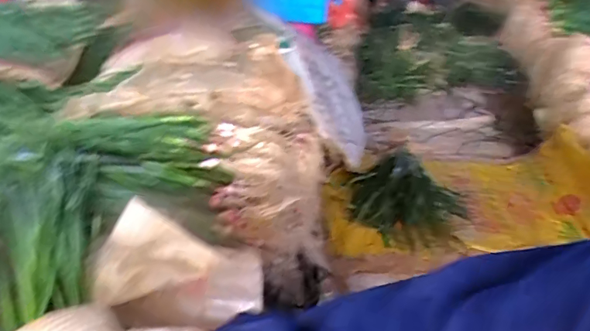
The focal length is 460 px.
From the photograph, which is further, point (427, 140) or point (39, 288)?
point (427, 140)

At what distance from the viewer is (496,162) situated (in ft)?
5.485

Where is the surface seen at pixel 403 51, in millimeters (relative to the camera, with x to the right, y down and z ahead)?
(579, -612, 2453)

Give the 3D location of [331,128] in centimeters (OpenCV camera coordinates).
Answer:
(8.5, -8.7, 108.2)

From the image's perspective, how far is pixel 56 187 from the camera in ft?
2.143

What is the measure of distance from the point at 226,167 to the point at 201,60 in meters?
0.399

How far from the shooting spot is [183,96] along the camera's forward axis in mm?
975

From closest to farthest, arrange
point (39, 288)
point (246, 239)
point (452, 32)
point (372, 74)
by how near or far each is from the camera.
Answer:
point (39, 288), point (246, 239), point (372, 74), point (452, 32)

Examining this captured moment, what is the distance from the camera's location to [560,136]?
5.217 feet

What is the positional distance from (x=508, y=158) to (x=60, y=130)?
1.482 meters

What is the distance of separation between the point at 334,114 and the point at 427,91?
124.7 centimetres

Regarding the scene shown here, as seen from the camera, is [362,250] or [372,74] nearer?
[362,250]

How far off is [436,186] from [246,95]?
74.2 cm

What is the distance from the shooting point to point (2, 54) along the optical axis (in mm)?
1330

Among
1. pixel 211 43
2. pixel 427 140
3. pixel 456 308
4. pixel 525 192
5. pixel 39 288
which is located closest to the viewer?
pixel 456 308

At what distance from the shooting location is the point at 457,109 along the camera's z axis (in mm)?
2136

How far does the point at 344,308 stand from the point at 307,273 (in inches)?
28.66

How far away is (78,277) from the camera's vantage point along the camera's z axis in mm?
519

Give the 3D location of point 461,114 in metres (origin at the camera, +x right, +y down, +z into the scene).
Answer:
(0.759, -0.234, 2.082)

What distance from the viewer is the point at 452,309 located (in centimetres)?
28.9

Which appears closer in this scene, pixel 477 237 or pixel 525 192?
pixel 477 237

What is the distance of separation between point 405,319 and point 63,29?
147.9 centimetres

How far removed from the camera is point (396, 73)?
2.314m
